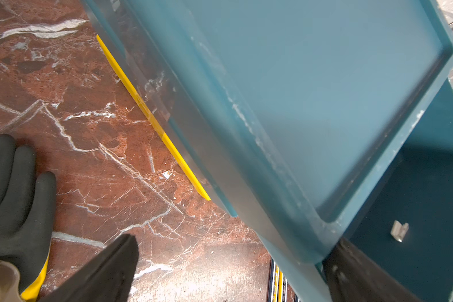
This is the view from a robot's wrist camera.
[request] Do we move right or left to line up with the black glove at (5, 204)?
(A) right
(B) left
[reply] B
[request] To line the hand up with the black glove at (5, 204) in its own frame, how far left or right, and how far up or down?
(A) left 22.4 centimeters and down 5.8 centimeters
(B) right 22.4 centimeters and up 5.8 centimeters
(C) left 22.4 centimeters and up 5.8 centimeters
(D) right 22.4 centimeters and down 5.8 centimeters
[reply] A
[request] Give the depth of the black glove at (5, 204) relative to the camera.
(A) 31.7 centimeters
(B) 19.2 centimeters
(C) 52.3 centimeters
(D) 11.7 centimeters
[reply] B
